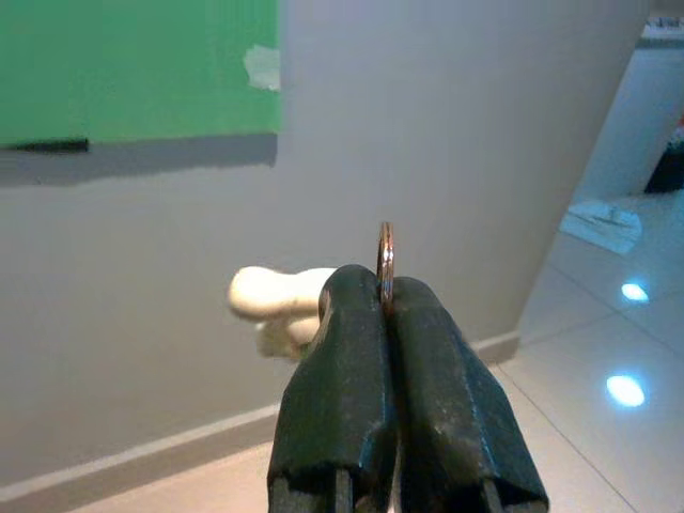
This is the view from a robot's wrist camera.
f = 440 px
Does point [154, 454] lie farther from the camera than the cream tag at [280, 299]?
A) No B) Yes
B
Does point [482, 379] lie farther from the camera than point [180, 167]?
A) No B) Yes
A
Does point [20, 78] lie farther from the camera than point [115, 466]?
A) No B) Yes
A
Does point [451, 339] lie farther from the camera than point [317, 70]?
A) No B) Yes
A
